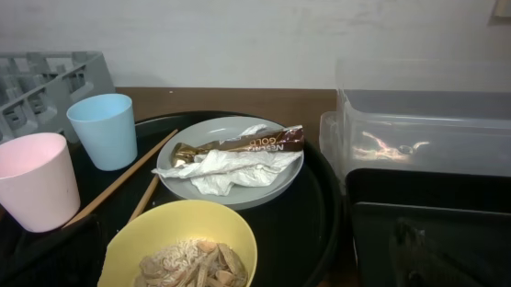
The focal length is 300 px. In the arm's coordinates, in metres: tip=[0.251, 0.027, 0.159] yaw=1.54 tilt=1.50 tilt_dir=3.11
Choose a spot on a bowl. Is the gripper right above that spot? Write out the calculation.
Bowl: at (180, 220)
Spot straight below the gripper: below the picture
Error right in the picture ≈ -0.069 m
Error up in the picture ≈ 0.134 m
Picture right, in the arm's axes = (cos(yaw), sin(yaw)) = (cos(1.54), sin(1.54)) = (0.031, 1.000)
Picture up, in the arm's axes = (-sin(yaw), cos(yaw)) = (-1.000, 0.031)
Move = error right × picture right + error up × picture up = -0.069 × (0.031, 1.000) + 0.134 × (-1.000, 0.031) = (-0.136, -0.065) m
New position = tip + move = (0.251, 0.027) + (-0.136, -0.065) = (0.115, -0.038) m
Length of the move = √((-0.136)² + (-0.065)²) = 0.151 m
Lined up (within 0.02 m)? 0.151 ≥ 0.02, so no
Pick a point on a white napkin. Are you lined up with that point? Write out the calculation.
White napkin: at (223, 168)
Spot straight below the gripper: below the picture
Error right in the picture ≈ -0.035 m
Error up in the picture ≈ 0.214 m
Picture right, in the arm's axes = (cos(yaw), sin(yaw)) = (cos(1.54), sin(1.54)) = (0.031, 1.000)
Picture up, in the arm's axes = (-sin(yaw), cos(yaw)) = (-1.000, 0.031)
Move = error right × picture right + error up × picture up = -0.035 × (0.031, 1.000) + 0.214 × (-1.000, 0.031) = (-0.215, -0.028) m
New position = tip + move = (0.251, 0.027) + (-0.215, -0.028) = (0.036, -0.001) m
Length of the move = √((-0.215)² + (-0.028)²) = 0.217 m
Lined up (within 0.02 m)? 0.217 ≥ 0.02, so no
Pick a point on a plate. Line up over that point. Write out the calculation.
Plate: at (221, 128)
Spot straight below the gripper: below the picture
Error right in the picture ≈ -0.046 m
Error up in the picture ≈ 0.329 m
Picture right, in the arm's axes = (cos(yaw), sin(yaw)) = (cos(1.54), sin(1.54)) = (0.031, 1.000)
Picture up, in the arm's axes = (-sin(yaw), cos(yaw)) = (-1.000, 0.031)
Move = error right × picture right + error up × picture up = -0.046 × (0.031, 1.000) + 0.329 × (-1.000, 0.031) = (-0.330, -0.036) m
New position = tip + move = (0.251, 0.027) + (-0.330, -0.036) = (-0.079, -0.009) m
Length of the move = √((-0.330)² + (-0.036)²) = 0.332 m
Already lined up (within 0.02 m)? 0.332 ≥ 0.02, so no
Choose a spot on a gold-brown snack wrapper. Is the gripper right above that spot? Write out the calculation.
Gold-brown snack wrapper: at (282, 140)
Spot straight below the gripper: below the picture
Error right in the picture ≈ 0.038 m
Error up in the picture ≈ 0.252 m
Picture right, in the arm's axes = (cos(yaw), sin(yaw)) = (cos(1.54), sin(1.54)) = (0.031, 1.000)
Picture up, in the arm's axes = (-sin(yaw), cos(yaw)) = (-1.000, 0.031)
Move = error right × picture right + error up × picture up = 0.038 × (0.031, 1.000) + 0.252 × (-1.000, 0.031) = (-0.251, 0.046) m
New position = tip + move = (0.251, 0.027) + (-0.251, 0.046) = (0.000, 0.073) m
Length of the move = √((-0.251)² + 0.046²) = 0.255 m
Lined up (within 0.02 m)? 0.255 ≥ 0.02, so no
